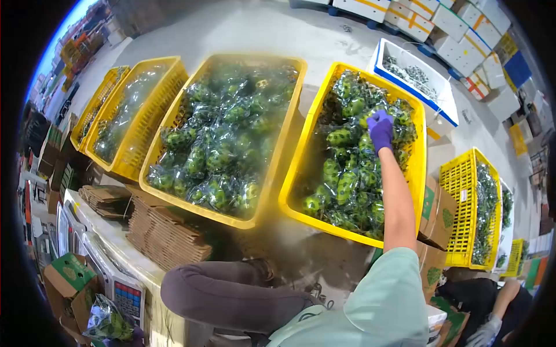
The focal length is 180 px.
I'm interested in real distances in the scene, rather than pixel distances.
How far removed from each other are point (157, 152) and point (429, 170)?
1.710 m

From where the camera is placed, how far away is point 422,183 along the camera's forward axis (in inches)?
17.45

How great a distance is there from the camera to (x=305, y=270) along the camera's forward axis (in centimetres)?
64.3

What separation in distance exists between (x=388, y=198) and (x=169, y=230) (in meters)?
0.586

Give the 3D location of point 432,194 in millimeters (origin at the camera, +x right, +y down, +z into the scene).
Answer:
(606, 73, 570)

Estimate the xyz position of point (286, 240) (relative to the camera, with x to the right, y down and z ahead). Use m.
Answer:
(-0.009, 0.241, 0.646)

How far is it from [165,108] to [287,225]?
727 mm

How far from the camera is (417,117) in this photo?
549 mm

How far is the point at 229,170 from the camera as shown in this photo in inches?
19.69

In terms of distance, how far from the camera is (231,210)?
1.583 ft

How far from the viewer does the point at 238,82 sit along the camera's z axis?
54.6cm

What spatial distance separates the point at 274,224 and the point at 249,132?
0.346 m

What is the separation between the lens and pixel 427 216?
1.801 ft

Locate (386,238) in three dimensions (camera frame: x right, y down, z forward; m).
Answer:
(0.180, 0.113, 0.279)

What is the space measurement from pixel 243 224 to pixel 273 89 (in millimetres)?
476

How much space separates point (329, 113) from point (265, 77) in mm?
287

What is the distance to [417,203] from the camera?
43.5 centimetres

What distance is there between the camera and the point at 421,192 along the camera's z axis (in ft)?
1.425
